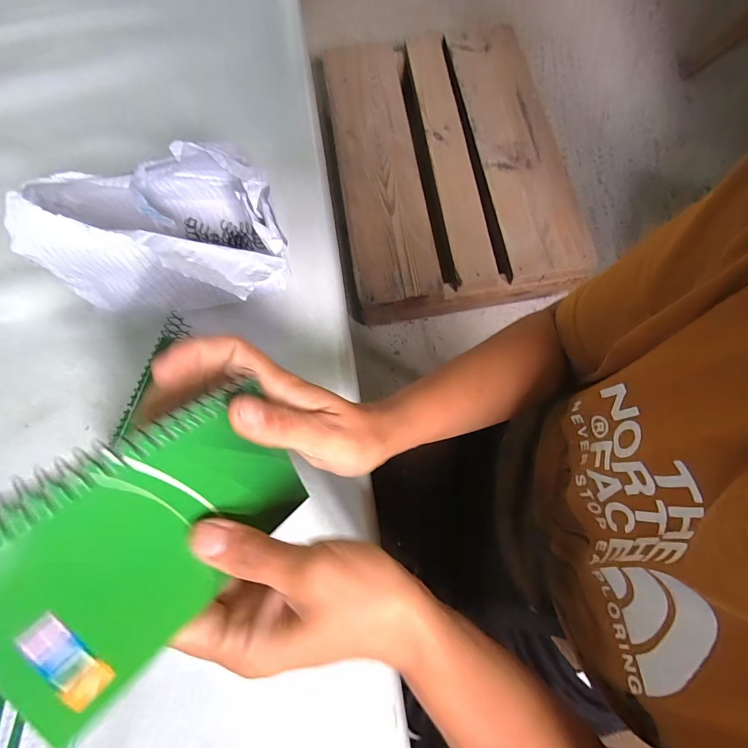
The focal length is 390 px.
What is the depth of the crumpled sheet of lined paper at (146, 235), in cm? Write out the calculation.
Edges: (15, 253), (268, 185)
True size ≈ 23.2 cm
Size in the image = √((268 − 15)² + (253 − 185)²) = 262 px
Distance = focal length × true size / size in the image = 390 × 23.2 / 262 = 34.5 cm
